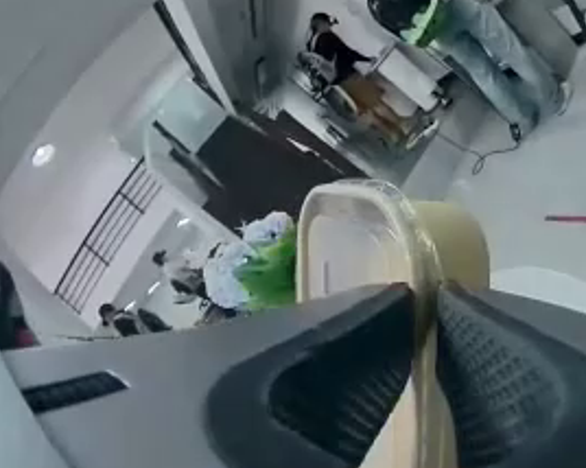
| the surface at (538, 252) distance from the surface at (132, 265) | 7.7 meters |
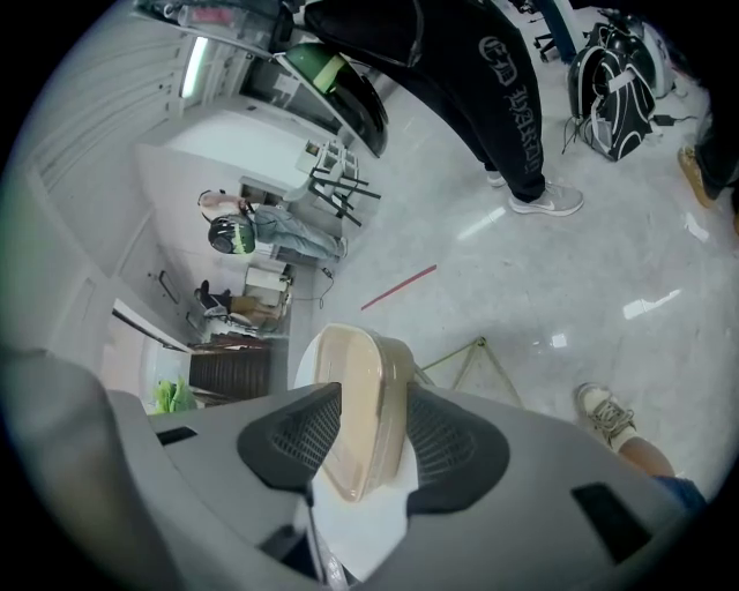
| the surface at (241, 257) distance from the surface at (491, 267) | 3.8 meters |
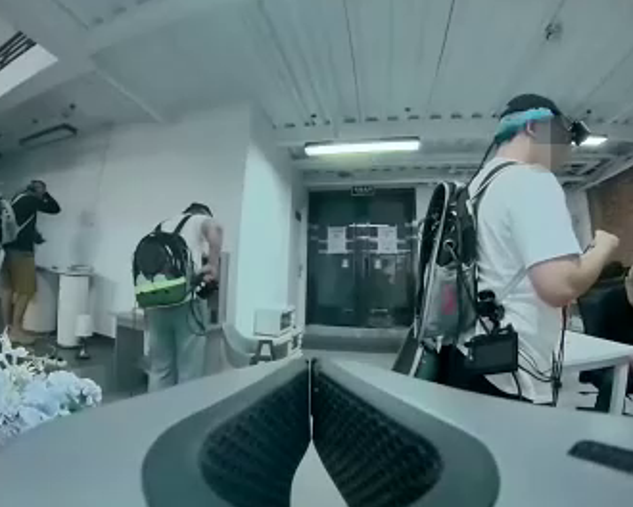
| the surface at (359, 252) distance from the surface at (77, 102) | 4.8 meters |
